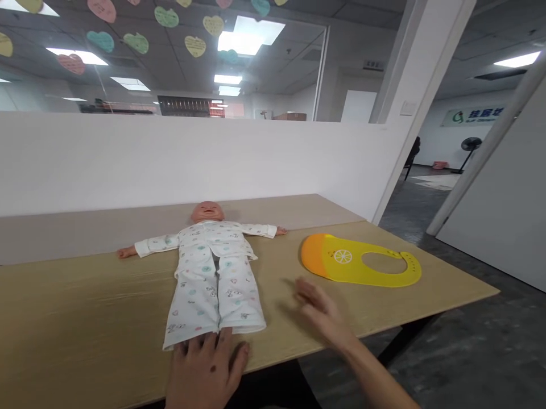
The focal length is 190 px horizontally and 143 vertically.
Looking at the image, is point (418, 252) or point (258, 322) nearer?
point (258, 322)

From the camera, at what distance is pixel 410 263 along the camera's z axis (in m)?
0.528

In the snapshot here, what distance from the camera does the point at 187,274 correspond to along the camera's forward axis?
1.317 ft

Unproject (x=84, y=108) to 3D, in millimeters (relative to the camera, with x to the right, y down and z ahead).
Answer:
(-3871, -2618, 3597)

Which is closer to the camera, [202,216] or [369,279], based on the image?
[369,279]

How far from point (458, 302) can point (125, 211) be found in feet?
3.169

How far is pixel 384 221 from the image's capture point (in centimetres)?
216.4

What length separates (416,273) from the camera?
49.0 cm

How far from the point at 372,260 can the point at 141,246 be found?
25.91 inches

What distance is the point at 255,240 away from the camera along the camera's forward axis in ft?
2.003

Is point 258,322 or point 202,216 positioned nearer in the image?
point 258,322

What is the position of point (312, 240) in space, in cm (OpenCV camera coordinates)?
(12.7, 15.5, 61.8)

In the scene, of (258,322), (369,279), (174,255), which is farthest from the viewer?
(174,255)

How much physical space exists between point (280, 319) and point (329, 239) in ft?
1.138

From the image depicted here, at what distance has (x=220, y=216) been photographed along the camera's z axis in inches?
25.85

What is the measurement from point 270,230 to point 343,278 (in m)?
0.272

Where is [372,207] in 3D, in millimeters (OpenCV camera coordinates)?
(695, 33, 1354)

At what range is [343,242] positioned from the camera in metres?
0.612

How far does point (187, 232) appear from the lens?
1.786 feet

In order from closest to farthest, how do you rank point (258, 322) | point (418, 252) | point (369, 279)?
point (258, 322) → point (369, 279) → point (418, 252)

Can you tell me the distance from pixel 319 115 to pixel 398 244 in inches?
89.26

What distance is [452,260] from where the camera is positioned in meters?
1.618

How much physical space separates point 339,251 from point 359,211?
902 mm
